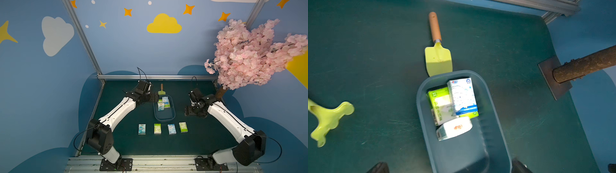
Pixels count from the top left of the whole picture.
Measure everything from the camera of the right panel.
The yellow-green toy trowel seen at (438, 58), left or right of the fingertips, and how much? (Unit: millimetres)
About 31 millimetres to the left, I think.
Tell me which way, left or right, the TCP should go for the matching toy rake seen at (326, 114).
My answer: left.
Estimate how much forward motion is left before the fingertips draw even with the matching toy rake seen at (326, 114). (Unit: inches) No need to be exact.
I'd say 4 inches.
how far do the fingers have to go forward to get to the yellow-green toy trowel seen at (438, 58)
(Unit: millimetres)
Close to 250 millimetres.
